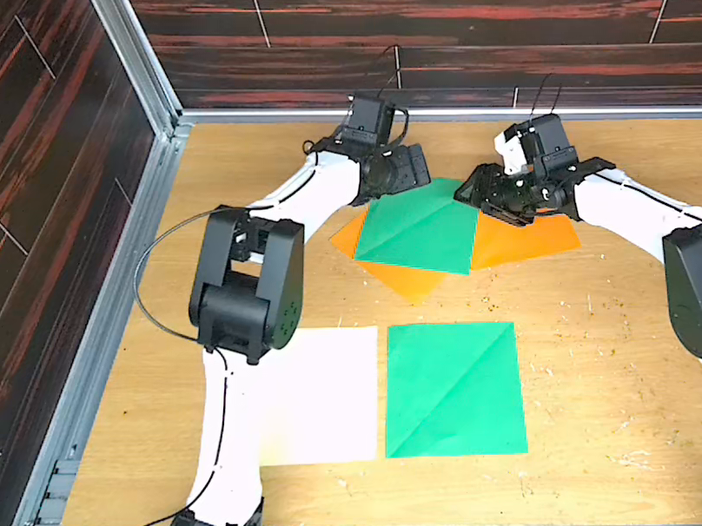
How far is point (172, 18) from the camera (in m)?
1.088
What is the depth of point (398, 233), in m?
1.056
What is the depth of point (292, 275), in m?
0.611
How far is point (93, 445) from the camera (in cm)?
85.5
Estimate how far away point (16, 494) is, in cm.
84.2
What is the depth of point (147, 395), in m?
0.899
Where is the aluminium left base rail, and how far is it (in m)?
(44, 506), 0.822 m
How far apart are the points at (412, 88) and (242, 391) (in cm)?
72.3
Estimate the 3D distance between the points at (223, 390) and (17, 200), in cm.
44.4
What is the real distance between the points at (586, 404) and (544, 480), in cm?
12.0
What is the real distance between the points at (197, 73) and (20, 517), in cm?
74.1
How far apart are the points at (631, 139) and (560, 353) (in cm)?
46.0
